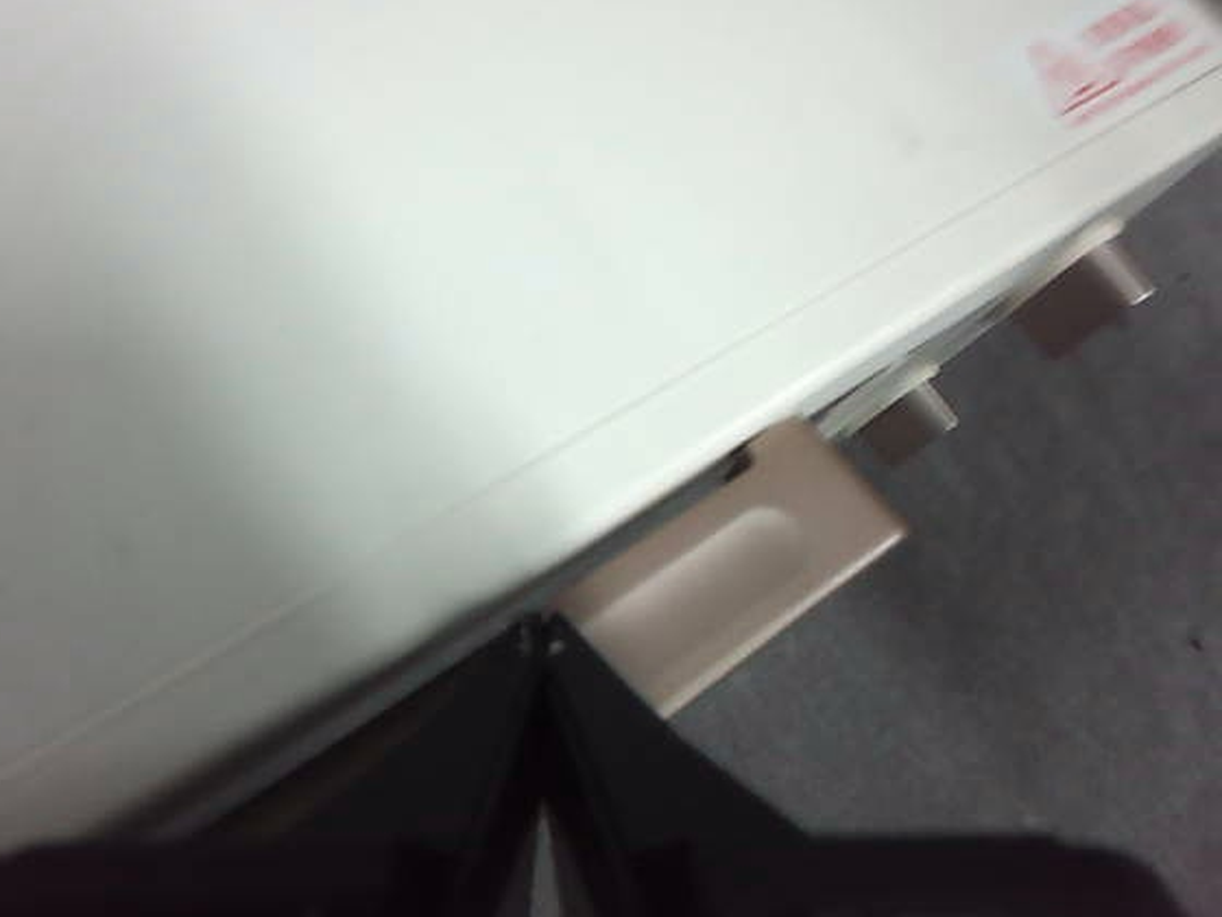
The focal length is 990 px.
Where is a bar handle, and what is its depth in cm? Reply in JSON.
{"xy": [743, 577], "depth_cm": 15.1}
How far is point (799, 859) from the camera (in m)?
0.056
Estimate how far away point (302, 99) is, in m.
0.158
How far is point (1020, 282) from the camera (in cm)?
20.4
